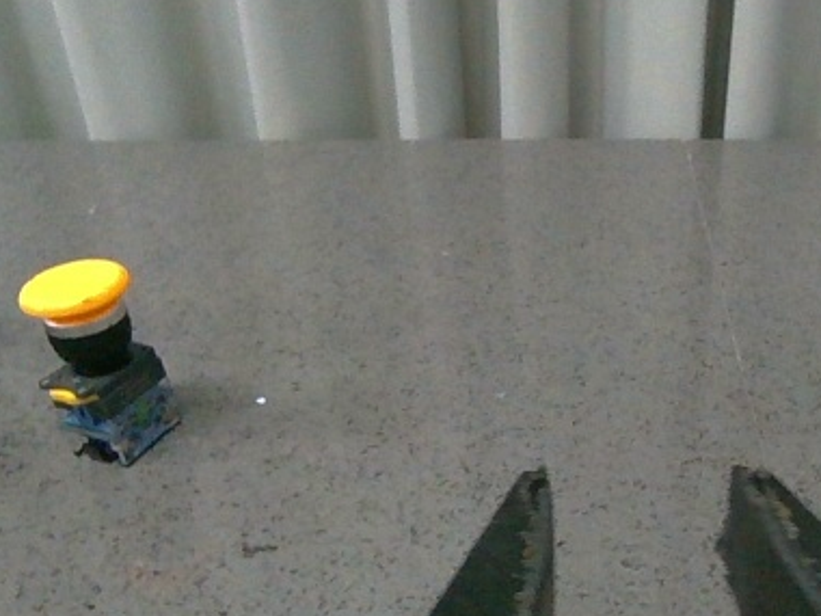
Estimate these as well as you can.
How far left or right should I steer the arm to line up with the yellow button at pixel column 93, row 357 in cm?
Best guess: 17.8 cm to the left.
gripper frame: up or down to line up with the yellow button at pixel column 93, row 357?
Move the gripper down.
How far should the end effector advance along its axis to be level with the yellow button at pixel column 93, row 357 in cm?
19.4 cm ahead.
